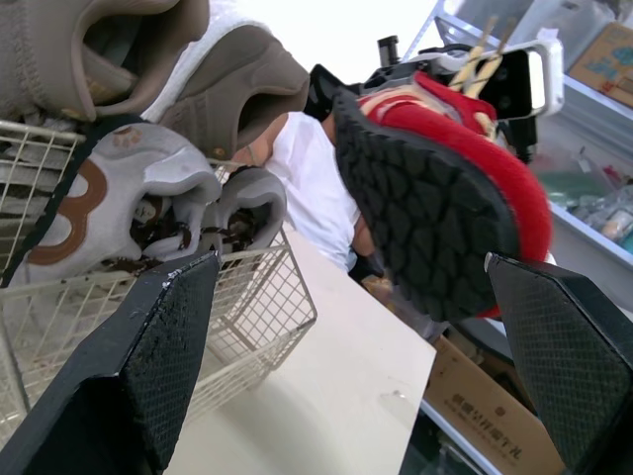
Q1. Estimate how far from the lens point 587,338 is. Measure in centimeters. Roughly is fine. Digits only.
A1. 6

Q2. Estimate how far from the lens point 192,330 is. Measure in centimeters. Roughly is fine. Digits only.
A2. 8

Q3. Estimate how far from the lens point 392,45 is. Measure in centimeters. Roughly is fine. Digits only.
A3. 29

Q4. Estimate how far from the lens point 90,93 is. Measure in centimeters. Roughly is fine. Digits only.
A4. 21

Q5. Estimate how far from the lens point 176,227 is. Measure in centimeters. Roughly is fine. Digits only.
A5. 23

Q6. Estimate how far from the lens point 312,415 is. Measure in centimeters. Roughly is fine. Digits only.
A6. 43

